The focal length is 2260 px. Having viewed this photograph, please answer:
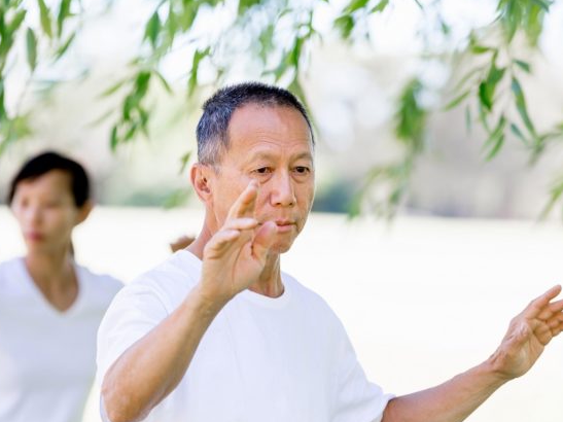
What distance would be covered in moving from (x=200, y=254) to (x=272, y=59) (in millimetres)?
2706

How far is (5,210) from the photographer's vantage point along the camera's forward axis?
48572mm

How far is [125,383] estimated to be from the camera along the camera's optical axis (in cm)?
308

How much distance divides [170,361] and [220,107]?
34.5 inches

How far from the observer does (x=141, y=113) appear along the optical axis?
5.67 meters

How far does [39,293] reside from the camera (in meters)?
6.55

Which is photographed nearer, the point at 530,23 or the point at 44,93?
the point at 530,23

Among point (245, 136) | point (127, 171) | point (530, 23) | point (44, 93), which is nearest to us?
point (245, 136)

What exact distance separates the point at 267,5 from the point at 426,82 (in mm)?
2571

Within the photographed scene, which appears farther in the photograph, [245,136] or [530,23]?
[530,23]

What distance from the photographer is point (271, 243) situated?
3.22 metres

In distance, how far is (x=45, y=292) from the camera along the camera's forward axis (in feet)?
21.7

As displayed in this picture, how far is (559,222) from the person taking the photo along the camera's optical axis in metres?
45.1

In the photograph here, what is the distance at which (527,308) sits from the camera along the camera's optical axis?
4103mm

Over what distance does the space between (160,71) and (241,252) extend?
190cm

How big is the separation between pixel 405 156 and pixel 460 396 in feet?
14.4

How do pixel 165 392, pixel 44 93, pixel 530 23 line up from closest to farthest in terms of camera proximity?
pixel 165 392
pixel 530 23
pixel 44 93

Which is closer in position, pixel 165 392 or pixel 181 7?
pixel 165 392

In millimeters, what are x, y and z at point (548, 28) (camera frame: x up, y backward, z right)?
(636, -7874, 927)

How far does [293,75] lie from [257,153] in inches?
68.3

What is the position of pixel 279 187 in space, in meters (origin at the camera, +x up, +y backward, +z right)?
(0.04, -3.58, 0.00)

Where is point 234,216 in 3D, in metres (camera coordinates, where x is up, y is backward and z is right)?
(-0.01, -3.01, -0.06)

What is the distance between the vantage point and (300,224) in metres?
3.66
